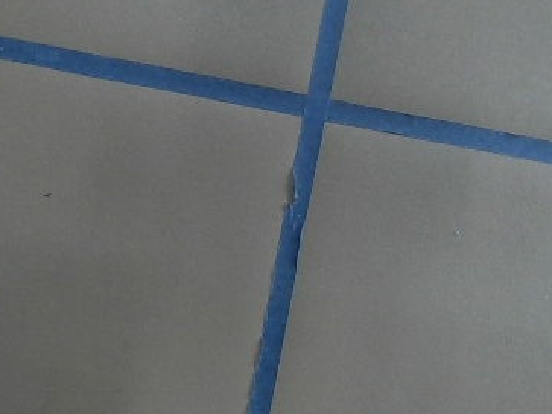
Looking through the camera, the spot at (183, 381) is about 30.5 cm away.
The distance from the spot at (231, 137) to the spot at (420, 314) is 11.5 cm.
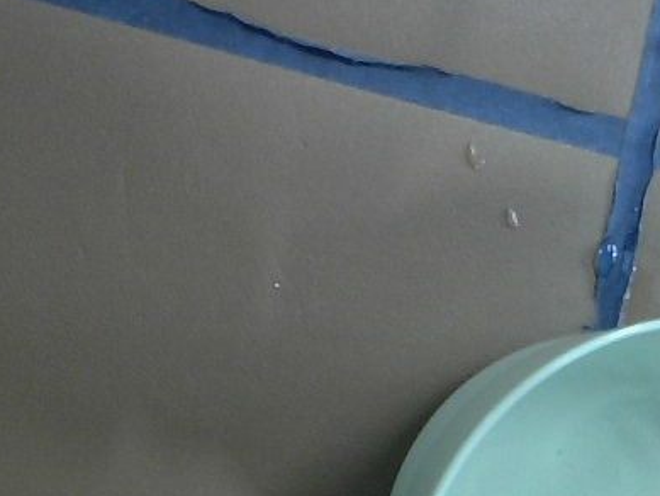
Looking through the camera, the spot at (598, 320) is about 19.8 cm away.
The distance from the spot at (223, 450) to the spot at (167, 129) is 7.4 cm.
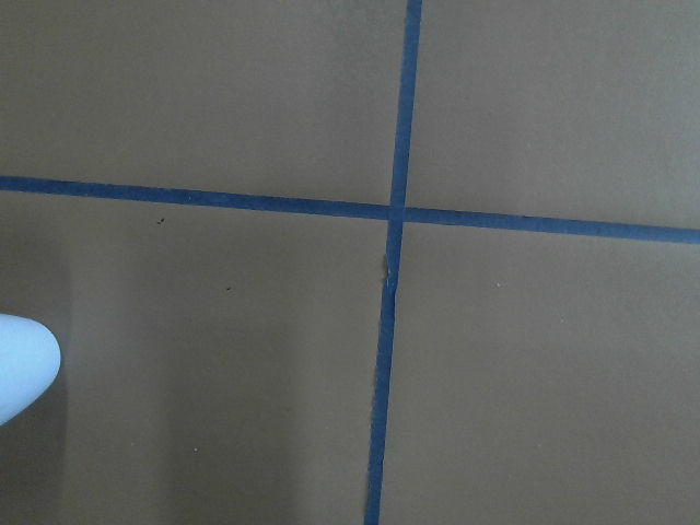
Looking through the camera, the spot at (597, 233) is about 34.3 cm away.
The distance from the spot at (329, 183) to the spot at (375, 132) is 4.6 cm.
